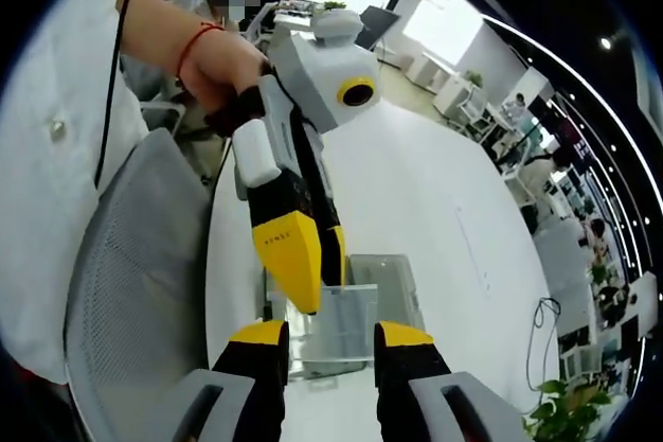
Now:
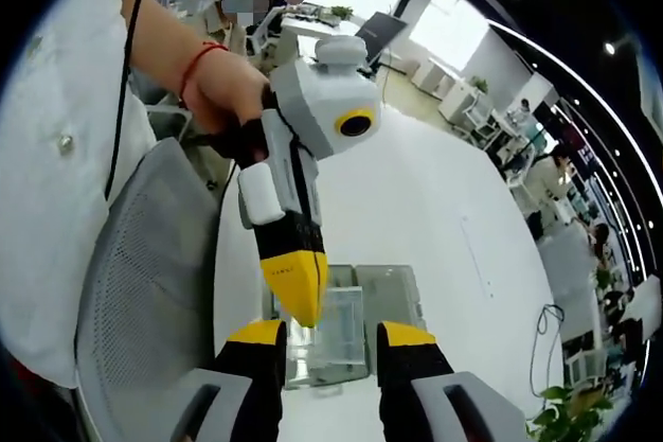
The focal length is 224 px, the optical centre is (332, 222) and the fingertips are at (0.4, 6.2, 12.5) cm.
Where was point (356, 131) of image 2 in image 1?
[358, 101]
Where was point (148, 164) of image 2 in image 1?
[140, 154]
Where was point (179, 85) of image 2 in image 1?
[175, 65]
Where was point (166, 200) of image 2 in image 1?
[159, 191]
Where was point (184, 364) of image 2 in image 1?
[178, 357]
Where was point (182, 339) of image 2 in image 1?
[175, 332]
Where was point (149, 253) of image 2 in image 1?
[140, 244]
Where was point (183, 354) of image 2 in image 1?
[176, 347]
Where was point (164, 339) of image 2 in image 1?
[157, 332]
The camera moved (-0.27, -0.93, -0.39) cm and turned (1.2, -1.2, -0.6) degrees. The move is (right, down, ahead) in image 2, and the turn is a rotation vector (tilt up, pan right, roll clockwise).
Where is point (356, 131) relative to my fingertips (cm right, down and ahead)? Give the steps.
In image 1: (358, 101)
Lens distortion: too large to triangulate
Estimated depth ≈ 15.0 cm
Right of the camera ≈ 1.7 cm
Down from the camera ≈ -6.5 cm
From the fingertips = (right, down, depth) − fingertips = (1.7, -6.5, 15.0) − (0.4, 6.2, 12.5) = (1.3, -12.7, 2.5) cm
Between the fingers? no
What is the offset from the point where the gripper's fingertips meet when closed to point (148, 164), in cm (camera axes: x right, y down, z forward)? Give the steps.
In image 1: (140, 154)
Lens distortion: too large to triangulate
Estimated depth ≈ 18.0 cm
Right of the camera ≈ -20.3 cm
Down from the camera ≈ -6.4 cm
From the fingertips = (right, down, depth) − fingertips = (-20.3, -6.4, 18.0) − (0.4, 6.2, 12.5) = (-20.7, -12.6, 5.5) cm
Between the fingers? no
